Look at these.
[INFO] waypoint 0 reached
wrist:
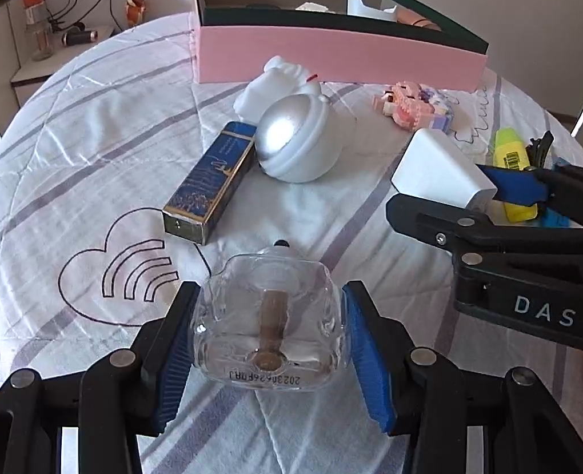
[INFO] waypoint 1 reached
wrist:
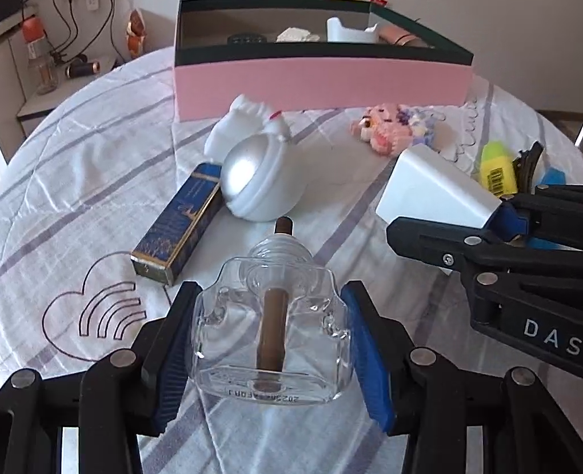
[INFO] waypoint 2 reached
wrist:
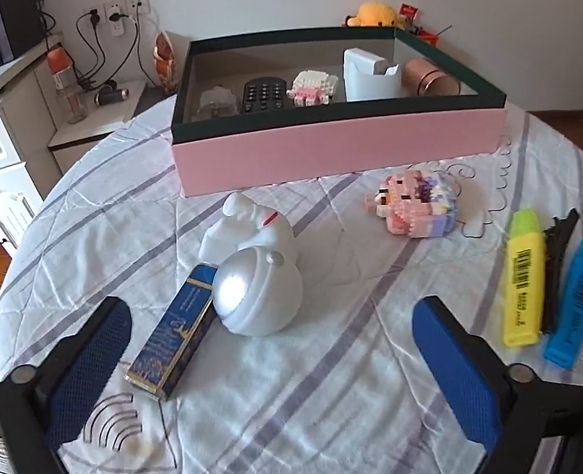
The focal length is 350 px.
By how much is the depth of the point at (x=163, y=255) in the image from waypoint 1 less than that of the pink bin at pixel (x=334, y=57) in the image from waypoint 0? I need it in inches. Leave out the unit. 4.2
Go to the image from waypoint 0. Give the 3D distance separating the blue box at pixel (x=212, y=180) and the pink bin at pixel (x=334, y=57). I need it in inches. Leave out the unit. 6.7
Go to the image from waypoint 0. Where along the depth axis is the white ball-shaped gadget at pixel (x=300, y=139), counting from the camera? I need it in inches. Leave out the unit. 6.1
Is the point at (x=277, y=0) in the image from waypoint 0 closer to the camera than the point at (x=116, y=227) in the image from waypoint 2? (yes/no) no
